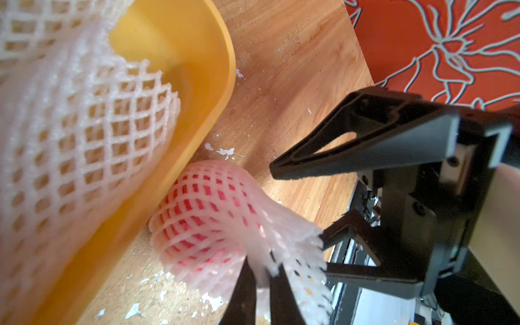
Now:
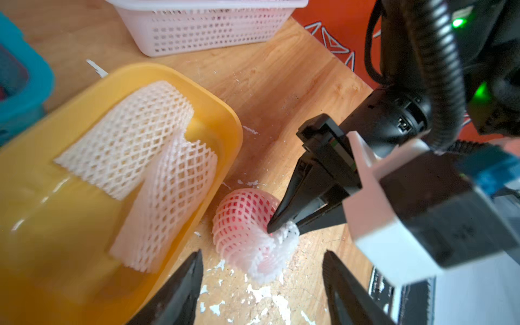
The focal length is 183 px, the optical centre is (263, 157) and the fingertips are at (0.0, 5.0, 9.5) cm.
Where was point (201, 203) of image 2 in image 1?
[141, 187]
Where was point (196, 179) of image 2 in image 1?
[133, 146]
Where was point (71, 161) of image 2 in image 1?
out of view
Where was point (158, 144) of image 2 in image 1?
[32, 38]
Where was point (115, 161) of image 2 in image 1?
out of view
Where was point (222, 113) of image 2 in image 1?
[201, 18]
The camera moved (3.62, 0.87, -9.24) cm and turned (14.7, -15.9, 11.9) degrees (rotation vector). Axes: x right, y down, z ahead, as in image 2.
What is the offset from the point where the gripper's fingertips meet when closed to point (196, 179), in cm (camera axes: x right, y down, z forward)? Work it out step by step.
Match in image 1: (133, 146)
Lens distortion: small
Without the rotation = (133, 146) rotated by (-14.7, 15.9, -11.9) degrees = (200, 211)
Disparity in y = 211 - 179 = 32 px
Pixels from centre = 211 - 157 = 54 px
Depth = (focal length * move down - pixels from centre * move ahead) / disparity = (183 * 0.87 - 54 * (-9.24)) / 32 = (159.21 - (-498.96)) / 32 = 658.17 / 32 = 20.6 cm
Right of the camera = (x - centre x) * depth / focal length = (196 - 263) * 20.6 / 183 = -7.5 cm
Down from the camera = (y - centre y) * depth / focal length = (179 - 157) * 20.6 / 183 = 2.5 cm
From the fingertips = (right, down, depth) - fingertips = (-7.5, 2.5, 20.6) - (0.0, 5.0, 9.5) = (-7.5, -2.5, 11.1) cm
Would the fingertips close on that exact spot? no
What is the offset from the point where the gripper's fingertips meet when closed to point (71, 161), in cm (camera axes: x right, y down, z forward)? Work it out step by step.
Match in image 1: out of view, so can't triangulate
Depth by eye ≈ 17.8 cm
Right of the camera = (x - centre x) * depth / focal length = (71 - 263) * 17.8 / 183 = -18.7 cm
Down from the camera = (y - centre y) * depth / focal length = (161 - 157) * 17.8 / 183 = 0.4 cm
From the fingertips = (right, down, depth) - fingertips = (-18.7, 0.4, 17.8) - (0.0, 5.0, 9.5) = (-18.7, -4.6, 8.3) cm
Would the fingertips close on that exact spot? no
